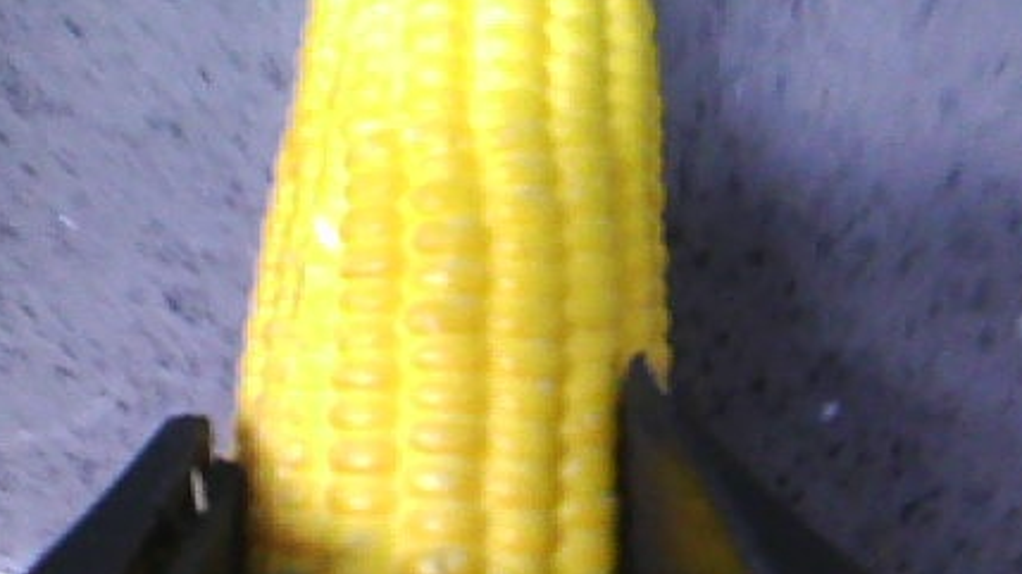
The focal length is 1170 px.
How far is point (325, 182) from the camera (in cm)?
11.4
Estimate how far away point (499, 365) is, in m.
0.100
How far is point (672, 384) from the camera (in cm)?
17.2
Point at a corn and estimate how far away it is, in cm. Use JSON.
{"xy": [470, 303], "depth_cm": 10.2}
